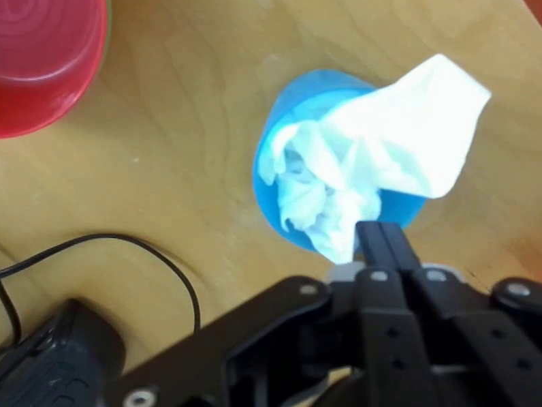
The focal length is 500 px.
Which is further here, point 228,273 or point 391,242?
point 228,273

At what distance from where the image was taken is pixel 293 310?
0.111 meters

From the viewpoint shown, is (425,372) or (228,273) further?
(228,273)

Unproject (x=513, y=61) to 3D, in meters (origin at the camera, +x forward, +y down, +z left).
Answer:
(0.272, -0.078, -0.134)

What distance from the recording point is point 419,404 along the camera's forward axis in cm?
7.6

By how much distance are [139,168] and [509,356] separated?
0.796 feet

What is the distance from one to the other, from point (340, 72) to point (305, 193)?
0.085m

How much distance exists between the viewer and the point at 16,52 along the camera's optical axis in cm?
25.4

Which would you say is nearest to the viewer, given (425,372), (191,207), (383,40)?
(425,372)

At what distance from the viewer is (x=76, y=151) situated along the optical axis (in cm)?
28.9

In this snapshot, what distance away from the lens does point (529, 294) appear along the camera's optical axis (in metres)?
0.116

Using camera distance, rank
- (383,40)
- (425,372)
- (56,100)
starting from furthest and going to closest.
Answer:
(383,40), (56,100), (425,372)

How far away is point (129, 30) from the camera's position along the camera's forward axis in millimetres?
260

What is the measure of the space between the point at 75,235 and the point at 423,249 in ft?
0.727

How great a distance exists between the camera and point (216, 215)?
0.310m

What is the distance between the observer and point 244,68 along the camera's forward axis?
27.0 centimetres

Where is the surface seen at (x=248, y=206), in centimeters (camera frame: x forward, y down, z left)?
(30.7, 0.2, 1.4)

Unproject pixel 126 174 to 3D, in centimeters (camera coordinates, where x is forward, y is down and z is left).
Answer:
(29.6, -1.7, 8.5)

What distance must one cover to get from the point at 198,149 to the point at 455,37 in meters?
0.155

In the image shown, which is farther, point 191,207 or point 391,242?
point 191,207

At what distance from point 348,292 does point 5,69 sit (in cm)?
22.1

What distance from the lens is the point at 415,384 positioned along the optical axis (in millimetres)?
81

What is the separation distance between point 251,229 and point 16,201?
14.1 cm
